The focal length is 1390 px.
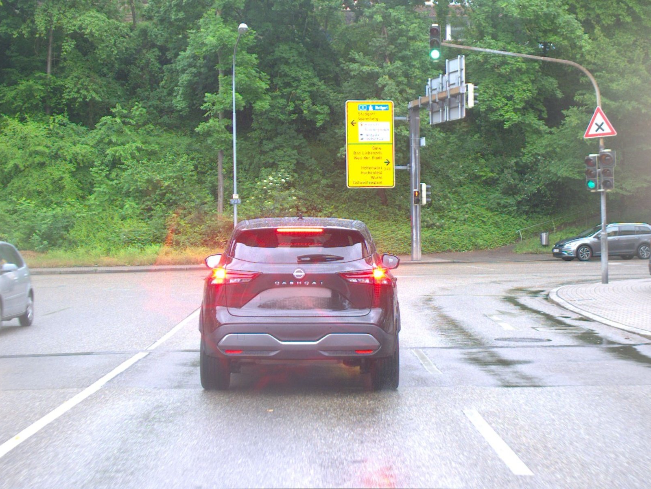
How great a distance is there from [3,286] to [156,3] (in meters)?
57.9

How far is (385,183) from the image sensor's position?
56.7m

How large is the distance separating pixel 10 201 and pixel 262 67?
12.5m

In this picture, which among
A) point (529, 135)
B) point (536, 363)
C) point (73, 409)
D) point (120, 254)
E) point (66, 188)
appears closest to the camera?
point (73, 409)

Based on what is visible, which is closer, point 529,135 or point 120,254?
point 120,254

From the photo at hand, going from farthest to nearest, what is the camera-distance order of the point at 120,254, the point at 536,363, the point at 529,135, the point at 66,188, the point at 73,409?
the point at 529,135, the point at 66,188, the point at 120,254, the point at 536,363, the point at 73,409

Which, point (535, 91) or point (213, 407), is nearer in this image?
point (213, 407)

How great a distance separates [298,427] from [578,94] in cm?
5988

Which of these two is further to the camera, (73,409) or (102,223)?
(102,223)

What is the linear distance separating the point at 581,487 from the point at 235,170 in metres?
52.7

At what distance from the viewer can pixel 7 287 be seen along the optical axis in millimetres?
21015

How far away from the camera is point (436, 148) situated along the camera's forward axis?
6737 centimetres

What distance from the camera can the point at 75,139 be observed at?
205 ft

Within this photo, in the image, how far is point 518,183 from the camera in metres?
64.5

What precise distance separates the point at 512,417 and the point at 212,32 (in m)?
62.2

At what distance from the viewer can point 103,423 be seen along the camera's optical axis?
1080 centimetres

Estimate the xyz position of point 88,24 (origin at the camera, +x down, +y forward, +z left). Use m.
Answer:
(-10.28, 65.71, 11.15)

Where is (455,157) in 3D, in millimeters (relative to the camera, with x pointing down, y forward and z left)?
(-4022, 65235, -6067)

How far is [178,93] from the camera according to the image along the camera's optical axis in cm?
7152

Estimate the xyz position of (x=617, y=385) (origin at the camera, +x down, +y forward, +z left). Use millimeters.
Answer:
(1332, 13308, -2787)

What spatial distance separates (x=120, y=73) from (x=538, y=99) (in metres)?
23.1

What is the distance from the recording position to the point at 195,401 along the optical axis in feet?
40.2

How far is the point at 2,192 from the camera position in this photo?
199 ft
